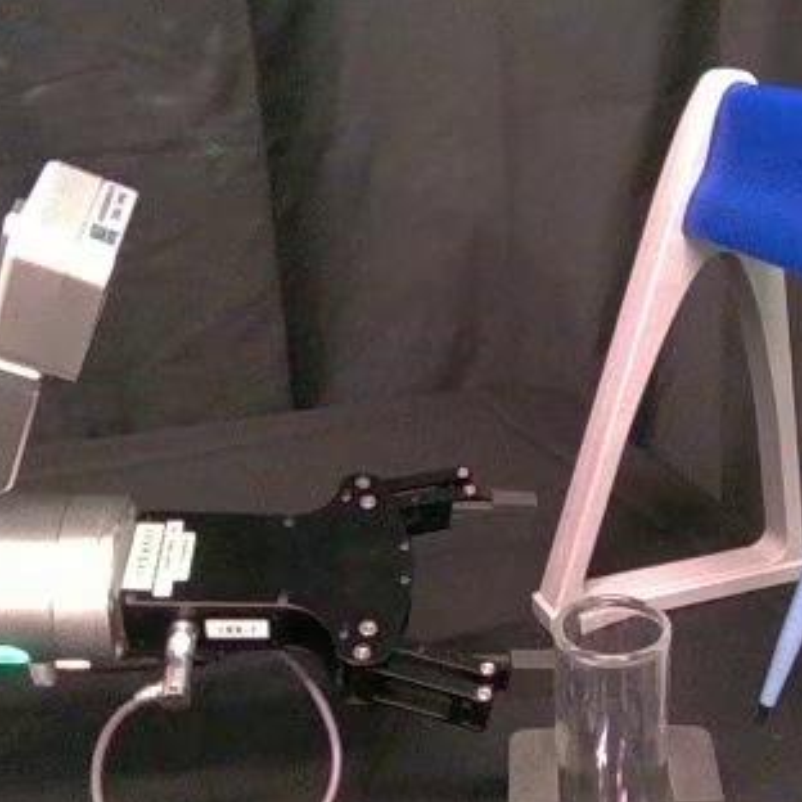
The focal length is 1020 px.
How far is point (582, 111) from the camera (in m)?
0.779
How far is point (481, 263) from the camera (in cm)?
80.9
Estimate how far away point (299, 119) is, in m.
0.715
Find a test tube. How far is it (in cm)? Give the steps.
Pixel: (613, 767)
Edges: (558, 785), (668, 781)
Size in pixels = √((668 − 558)² + (785 − 781)²) = 110 px
True size ≈ 1.6 cm
Depth = focal length × true size ÷ size in pixels = 1020 × 1.6 ÷ 110 = 14.8 cm
